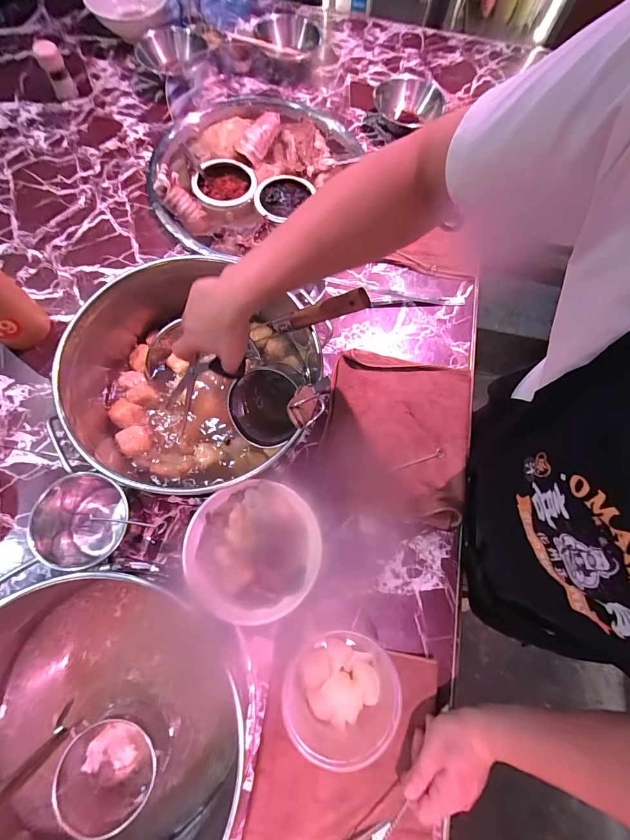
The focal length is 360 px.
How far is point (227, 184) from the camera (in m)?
0.727
